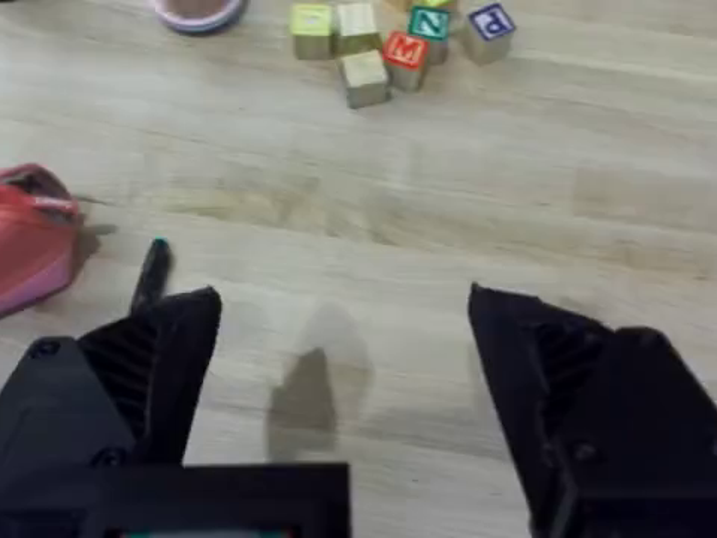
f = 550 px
(1) What's the distance from my viewpoint to point (605,256)?
(a) 40.8 cm
(b) 180.3 cm
(c) 85.8 cm
(d) 19.4 cm
Solution: a
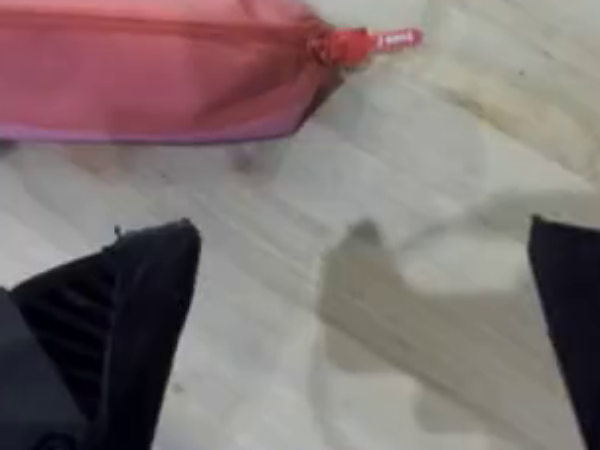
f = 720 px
(2) What's the distance from my viewpoint to point (391,156)?
(a) 38.4 cm
(b) 55.2 cm
(c) 79.4 cm
(d) 26.7 cm
Solution: a
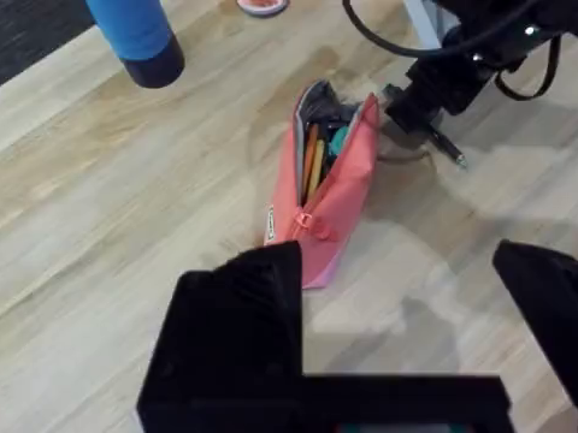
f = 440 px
(3) What's the distance from my viewpoint to point (490,161)?
(a) 28.3 cm
(b) 15.3 cm
(c) 96.5 cm
(d) 52.2 cm
Solution: d
